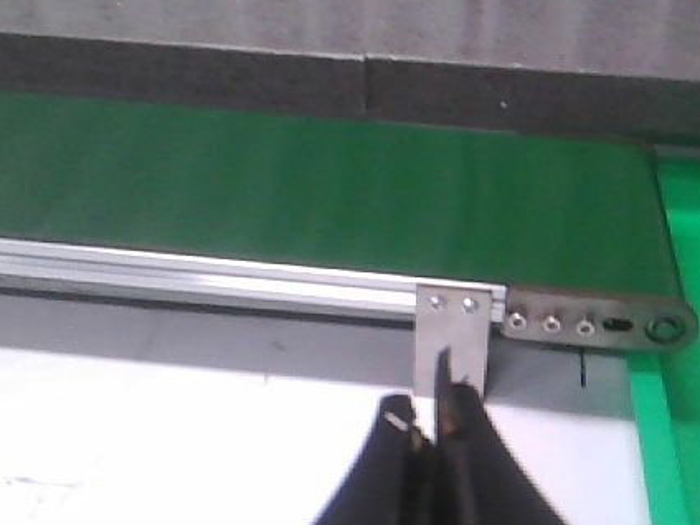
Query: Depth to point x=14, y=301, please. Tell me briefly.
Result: 45.9 cm.
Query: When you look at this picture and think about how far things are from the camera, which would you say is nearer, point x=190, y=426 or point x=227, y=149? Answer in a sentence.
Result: That's point x=190, y=426.
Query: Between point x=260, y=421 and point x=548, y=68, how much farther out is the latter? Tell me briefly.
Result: 10.5 cm farther.
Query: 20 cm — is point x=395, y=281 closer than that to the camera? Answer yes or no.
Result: No.
